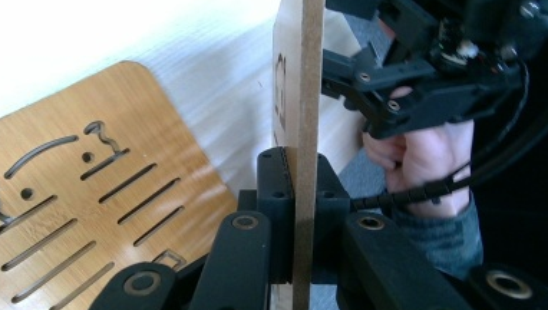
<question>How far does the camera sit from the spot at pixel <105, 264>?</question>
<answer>Maybe 16.1 cm.</answer>
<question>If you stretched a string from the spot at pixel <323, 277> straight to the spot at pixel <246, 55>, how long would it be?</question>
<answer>Around 18.0 cm.</answer>
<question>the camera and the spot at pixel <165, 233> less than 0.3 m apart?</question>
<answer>yes</answer>
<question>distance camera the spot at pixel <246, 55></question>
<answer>Somewhere near 22.6 cm.</answer>
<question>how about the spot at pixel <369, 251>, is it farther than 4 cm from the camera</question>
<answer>yes</answer>
